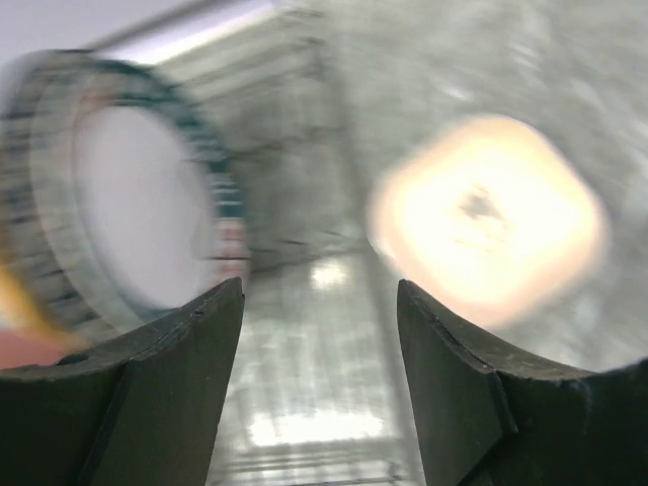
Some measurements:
### Which sits further from the lens, pixel (254, 368) or pixel (558, 264)?
pixel (254, 368)

### How distant is pixel (254, 368) from pixel (558, 264) in mm? No need to be exact.
283

### Compute the depth of pixel (553, 466) in camera coordinates. Report lengths in mm. No need to be exact.
49

